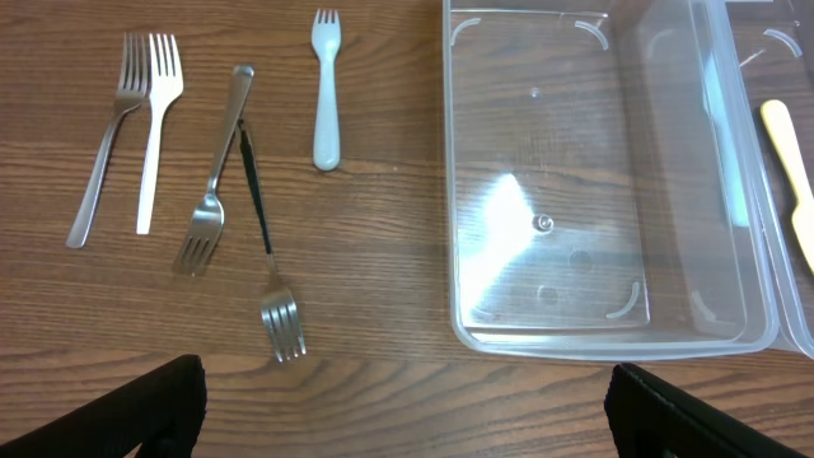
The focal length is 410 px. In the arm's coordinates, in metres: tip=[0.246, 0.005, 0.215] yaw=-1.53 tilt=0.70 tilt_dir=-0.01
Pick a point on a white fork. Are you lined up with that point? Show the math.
White fork: at (165, 57)
Where the gripper would land if lowered straight down: (392, 347)
Error right in the image: about -0.204 m
Error up in the image: about 0.242 m
Image right, in the arm's axes = (cos(yaw), sin(yaw)) = (cos(-1.53), sin(-1.53)) = (0.041, -0.999)
Image up, in the arm's axes = (-sin(yaw), cos(yaw)) = (0.999, 0.041)
Move = error right * image right + error up * image up = -0.204 * (0.041, -0.999) + 0.242 * (0.999, 0.041) = (0.233, 0.214) m
Goal = tip + move = (0.246, 0.005) + (0.233, 0.214) = (0.479, 0.219) m
Length of the move = sqrt(0.233^2 + 0.214^2) = 0.316 m
Lined up (within 0.02 m)? 0.316 >= 0.02, so no
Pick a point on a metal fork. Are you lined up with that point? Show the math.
Metal fork: at (134, 78)
Where the gripper would land if lowered straight down: (392, 347)
Error right in the image: about -0.228 m
Error up in the image: about 0.220 m
Image right, in the arm's axes = (cos(yaw), sin(yaw)) = (cos(-1.53), sin(-1.53)) = (0.041, -0.999)
Image up, in the arm's axes = (-sin(yaw), cos(yaw)) = (0.999, 0.041)
Move = error right * image right + error up * image up = -0.228 * (0.041, -0.999) + 0.220 * (0.999, 0.041) = (0.210, 0.237) m
Goal = tip + move = (0.246, 0.005) + (0.210, 0.237) = (0.456, 0.242) m
Length of the move = sqrt(0.210^2 + 0.237^2) = 0.317 m
Lined up (within 0.02 m)? 0.317 >= 0.02, so no
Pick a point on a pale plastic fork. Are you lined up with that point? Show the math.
Pale plastic fork: at (326, 32)
Where the gripper would land if lowered straight down: (392, 347)
Error right in the image: about -0.066 m
Error up in the image: about 0.271 m
Image right, in the arm's axes = (cos(yaw), sin(yaw)) = (cos(-1.53), sin(-1.53)) = (0.041, -0.999)
Image up, in the arm's axes = (-sin(yaw), cos(yaw)) = (0.999, 0.041)
Move = error right * image right + error up * image up = -0.066 * (0.041, -0.999) + 0.271 * (0.999, 0.041) = (0.268, 0.077) m
Goal = tip + move = (0.246, 0.005) + (0.268, 0.077) = (0.514, 0.082) m
Length of the move = sqrt(0.268^2 + 0.077^2) = 0.279 m
Lined up (within 0.02 m)? 0.279 >= 0.02, so no
